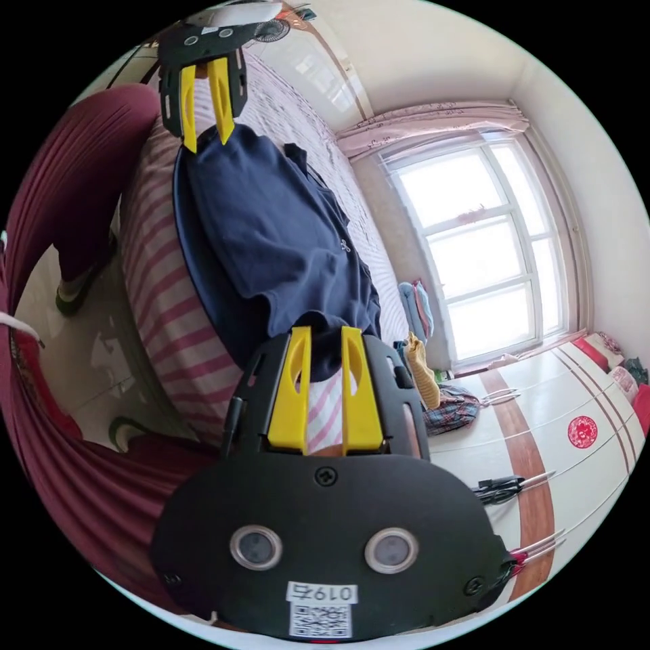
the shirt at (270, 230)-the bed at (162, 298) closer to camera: The bed
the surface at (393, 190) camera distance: 1643 mm
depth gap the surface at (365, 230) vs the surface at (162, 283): 860 mm
